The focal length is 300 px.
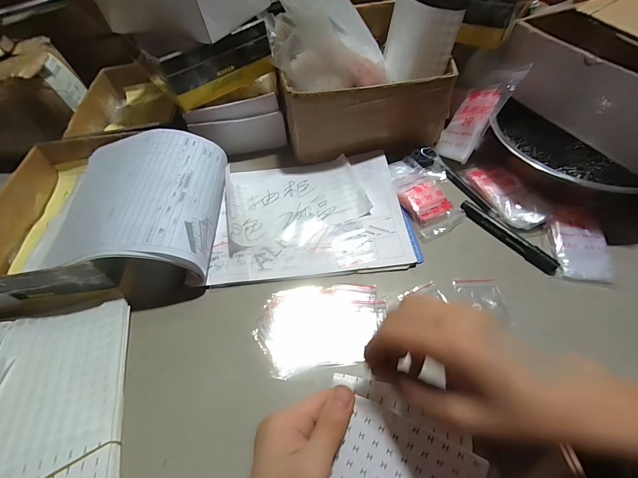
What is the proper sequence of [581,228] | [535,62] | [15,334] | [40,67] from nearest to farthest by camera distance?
[15,334] < [581,228] < [535,62] < [40,67]

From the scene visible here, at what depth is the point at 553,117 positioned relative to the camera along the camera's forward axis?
415 mm

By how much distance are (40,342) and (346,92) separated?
1.566 feet

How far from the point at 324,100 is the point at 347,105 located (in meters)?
0.035

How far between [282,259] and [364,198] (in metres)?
0.150

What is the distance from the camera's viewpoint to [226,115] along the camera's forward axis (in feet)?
1.581

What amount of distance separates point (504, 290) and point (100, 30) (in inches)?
32.57

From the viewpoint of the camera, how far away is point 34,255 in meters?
0.401

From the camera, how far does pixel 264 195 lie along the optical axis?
0.472 meters

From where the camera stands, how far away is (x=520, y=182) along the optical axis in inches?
16.94

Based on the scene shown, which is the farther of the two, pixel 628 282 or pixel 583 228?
pixel 583 228

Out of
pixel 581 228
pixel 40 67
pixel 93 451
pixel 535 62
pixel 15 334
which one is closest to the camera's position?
pixel 93 451

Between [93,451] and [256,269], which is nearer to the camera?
[93,451]

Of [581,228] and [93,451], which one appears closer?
[93,451]

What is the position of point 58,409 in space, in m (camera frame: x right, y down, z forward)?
(-0.250, 0.164, 0.292)

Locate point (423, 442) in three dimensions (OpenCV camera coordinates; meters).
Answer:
(0.082, 0.160, 0.239)

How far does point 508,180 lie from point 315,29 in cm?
35.4

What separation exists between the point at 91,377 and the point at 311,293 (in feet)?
0.794

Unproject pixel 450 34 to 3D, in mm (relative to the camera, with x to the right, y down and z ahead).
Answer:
(185, -289, 428)

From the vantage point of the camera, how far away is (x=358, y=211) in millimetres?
433

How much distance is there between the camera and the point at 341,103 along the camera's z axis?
0.434 meters

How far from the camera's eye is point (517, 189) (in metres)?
0.424

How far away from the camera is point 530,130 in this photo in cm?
55.1
